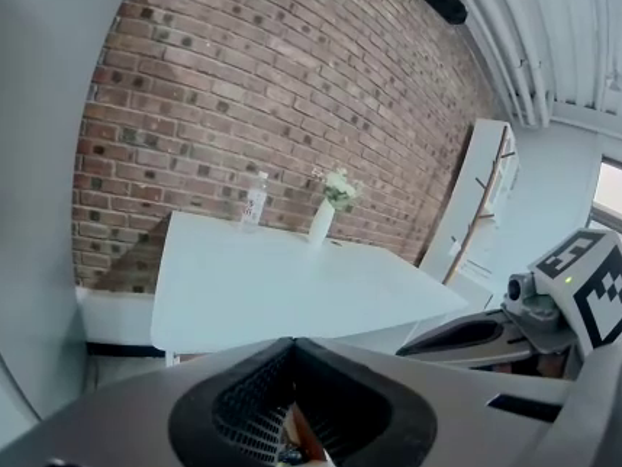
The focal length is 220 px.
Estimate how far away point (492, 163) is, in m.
1.219
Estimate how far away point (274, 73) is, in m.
0.698
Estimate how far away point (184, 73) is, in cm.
57.6
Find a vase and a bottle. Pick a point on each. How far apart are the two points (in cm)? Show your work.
Vase: at (324, 216), depth ≈ 86.3 cm
Bottle: at (255, 196), depth ≈ 72.9 cm
Gap across the image ≈ 25.7 cm
Depth gap = 86.3 − 72.9 = 13.4 cm
Straight-line distance = √(gap across the image² + depth gap²) = √(25.7² + 13.4²) = 29.0 cm
